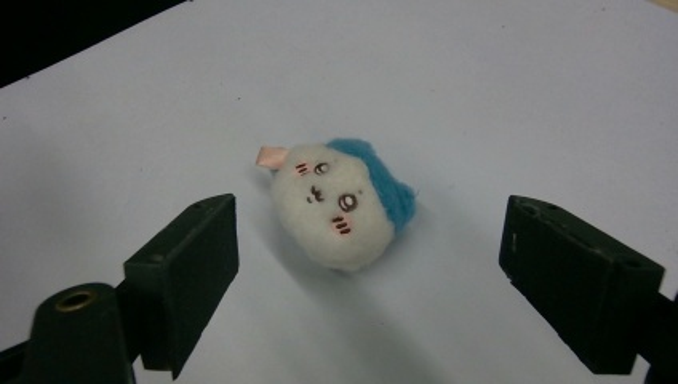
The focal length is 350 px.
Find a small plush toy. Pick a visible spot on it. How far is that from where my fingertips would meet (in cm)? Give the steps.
Where the fingertips would meet: at (365, 211), depth ~ 11.2 cm
Small plush toy: at (344, 205), depth ~ 14.1 cm
Forward = object depth - fingertip depth = 14.1 - 11.2 = 2.9 cm
Right of the fingertips ~ -0.6 cm
Down from the fingertips ~ -0.1 cm
Straight-line distance = sqrt(forward**2 + right**2 + down**2) = sqrt(2.9**2 + (-0.6)**2 + (-0.1)**2) = 3.0 cm
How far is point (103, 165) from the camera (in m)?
0.198
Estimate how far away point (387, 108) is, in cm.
21.1
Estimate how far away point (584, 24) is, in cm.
24.2
